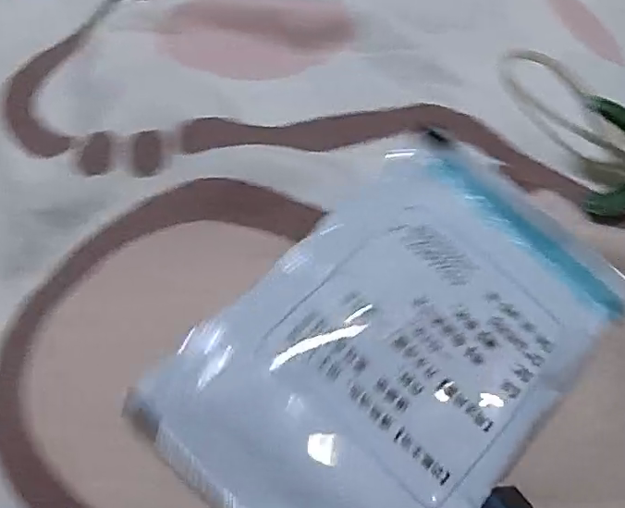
the spot at (328, 81) camera range: 16.1 centimetres.
the spot at (328, 81) distance from the spot at (295, 134): 2.4 centimetres.
spatial distance the spot at (585, 10) to the spot at (28, 124): 20.7 centimetres.
distance camera to the spot at (326, 487): 10.3 centimetres.
